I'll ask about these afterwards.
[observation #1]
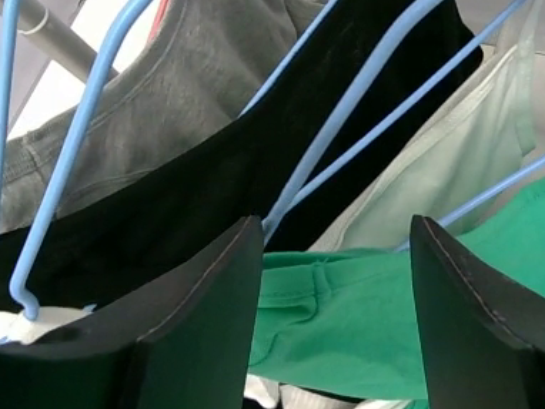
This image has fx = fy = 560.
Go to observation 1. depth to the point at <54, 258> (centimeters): 20.8
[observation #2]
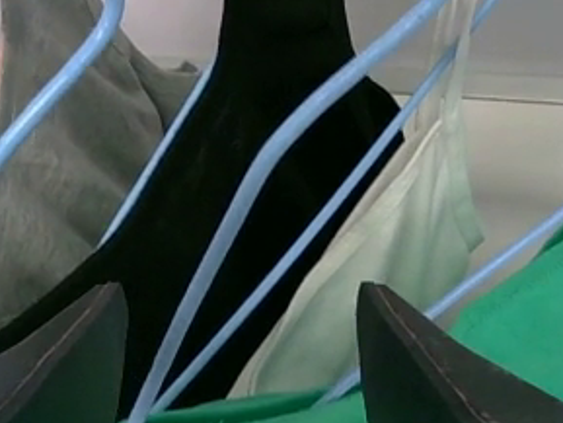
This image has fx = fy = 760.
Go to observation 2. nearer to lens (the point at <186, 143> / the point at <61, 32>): point at <186, 143>
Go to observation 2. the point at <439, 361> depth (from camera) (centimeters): 10.3
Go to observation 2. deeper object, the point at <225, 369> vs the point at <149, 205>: point at <225, 369>
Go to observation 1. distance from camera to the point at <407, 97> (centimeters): 32.7
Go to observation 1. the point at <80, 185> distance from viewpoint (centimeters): 25.5
